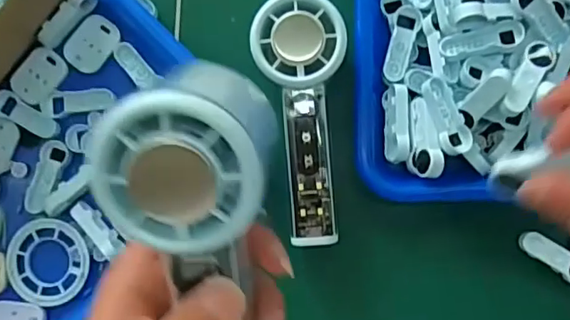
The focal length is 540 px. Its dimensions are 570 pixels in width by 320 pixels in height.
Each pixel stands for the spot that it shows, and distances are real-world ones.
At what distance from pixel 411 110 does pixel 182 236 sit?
20.6 centimetres

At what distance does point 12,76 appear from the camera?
1.270 ft

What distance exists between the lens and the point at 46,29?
1.251 feet

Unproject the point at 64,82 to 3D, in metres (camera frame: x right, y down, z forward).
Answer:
(-0.155, -0.055, 0.387)

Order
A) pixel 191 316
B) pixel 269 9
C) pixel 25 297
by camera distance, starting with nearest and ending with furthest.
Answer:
1. pixel 191 316
2. pixel 269 9
3. pixel 25 297

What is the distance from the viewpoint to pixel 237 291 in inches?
7.83

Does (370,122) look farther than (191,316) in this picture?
Yes

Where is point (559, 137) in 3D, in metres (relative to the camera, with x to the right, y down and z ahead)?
(0.119, -0.010, 0.228)

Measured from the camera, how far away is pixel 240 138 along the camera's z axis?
0.175 meters

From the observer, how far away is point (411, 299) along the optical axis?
0.395 metres

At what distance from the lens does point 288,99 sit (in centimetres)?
33.6

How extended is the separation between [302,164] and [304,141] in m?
0.014

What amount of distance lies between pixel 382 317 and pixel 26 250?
0.255 meters

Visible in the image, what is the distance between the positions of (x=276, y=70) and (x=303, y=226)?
3.87 inches

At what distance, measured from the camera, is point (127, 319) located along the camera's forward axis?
0.221 meters

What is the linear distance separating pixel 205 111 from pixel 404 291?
0.275 m

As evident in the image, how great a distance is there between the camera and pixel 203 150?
176 mm

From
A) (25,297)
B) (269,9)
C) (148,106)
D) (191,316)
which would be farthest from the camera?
(25,297)

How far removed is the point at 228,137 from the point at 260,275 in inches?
3.78

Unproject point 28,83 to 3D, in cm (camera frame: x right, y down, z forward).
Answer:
(-18.0, -5.4, 38.9)

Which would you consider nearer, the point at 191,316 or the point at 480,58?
the point at 191,316

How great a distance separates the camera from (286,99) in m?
0.337

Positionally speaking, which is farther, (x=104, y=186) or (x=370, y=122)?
(x=370, y=122)
